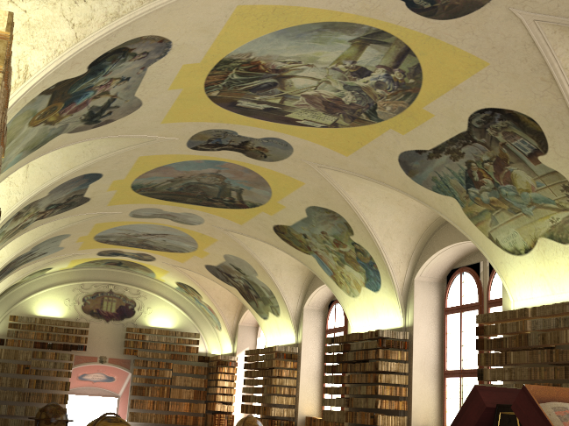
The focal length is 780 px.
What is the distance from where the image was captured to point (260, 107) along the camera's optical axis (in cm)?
1558

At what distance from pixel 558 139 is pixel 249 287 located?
1803 cm

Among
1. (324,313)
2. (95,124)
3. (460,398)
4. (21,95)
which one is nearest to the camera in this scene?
(21,95)

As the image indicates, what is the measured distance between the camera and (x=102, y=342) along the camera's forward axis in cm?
3494

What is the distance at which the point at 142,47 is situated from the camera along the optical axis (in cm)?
1154

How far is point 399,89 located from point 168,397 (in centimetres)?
2428

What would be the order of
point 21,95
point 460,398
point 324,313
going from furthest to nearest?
point 324,313 > point 460,398 > point 21,95

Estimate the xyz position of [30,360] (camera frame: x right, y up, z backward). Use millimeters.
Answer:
(-10865, -6312, -32934)

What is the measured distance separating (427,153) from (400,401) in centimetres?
731

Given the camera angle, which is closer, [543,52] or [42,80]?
[42,80]

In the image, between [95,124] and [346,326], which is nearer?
[95,124]

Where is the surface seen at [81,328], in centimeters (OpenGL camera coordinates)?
(-912, -519, -3476)

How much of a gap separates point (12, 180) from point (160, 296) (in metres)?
19.7

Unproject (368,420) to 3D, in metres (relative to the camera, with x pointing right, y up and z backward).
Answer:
(2.17, -5.36, -20.12)

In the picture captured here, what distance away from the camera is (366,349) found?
21205 mm

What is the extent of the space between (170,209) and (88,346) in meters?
13.1

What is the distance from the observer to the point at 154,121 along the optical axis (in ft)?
51.5

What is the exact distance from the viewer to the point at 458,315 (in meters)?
20.2

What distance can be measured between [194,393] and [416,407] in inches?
673

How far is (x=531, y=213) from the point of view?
596 inches

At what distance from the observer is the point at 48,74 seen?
33.9 ft

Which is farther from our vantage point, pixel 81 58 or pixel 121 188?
pixel 121 188

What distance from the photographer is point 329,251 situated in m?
22.6
